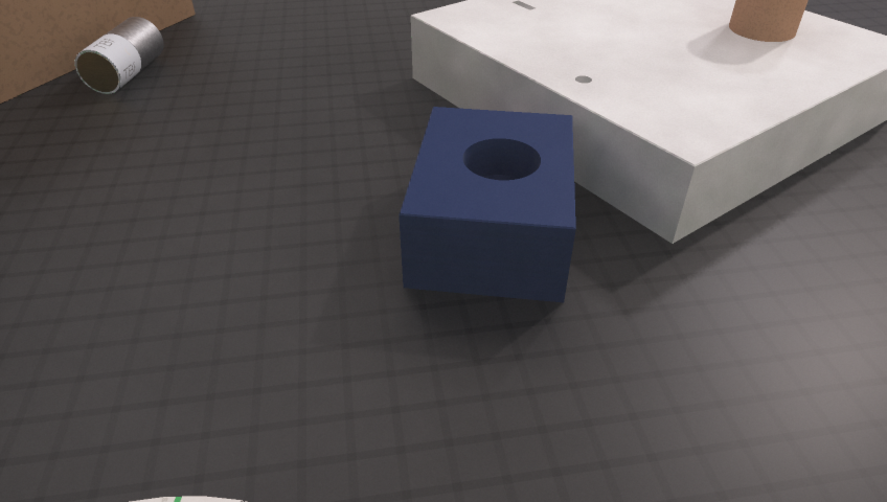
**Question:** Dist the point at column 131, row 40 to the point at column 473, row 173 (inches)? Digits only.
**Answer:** 10

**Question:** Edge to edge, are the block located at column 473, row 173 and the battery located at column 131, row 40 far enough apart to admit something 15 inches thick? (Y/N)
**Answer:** N.

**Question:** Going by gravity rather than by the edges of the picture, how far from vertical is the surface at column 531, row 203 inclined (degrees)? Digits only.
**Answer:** 90

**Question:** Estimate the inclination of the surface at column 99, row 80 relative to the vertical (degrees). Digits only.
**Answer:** 0

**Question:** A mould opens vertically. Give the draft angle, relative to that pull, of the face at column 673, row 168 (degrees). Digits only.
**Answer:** 0

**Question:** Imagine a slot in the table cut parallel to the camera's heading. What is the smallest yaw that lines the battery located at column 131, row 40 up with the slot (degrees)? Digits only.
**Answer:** 9

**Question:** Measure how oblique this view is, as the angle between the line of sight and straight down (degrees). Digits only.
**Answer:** 50

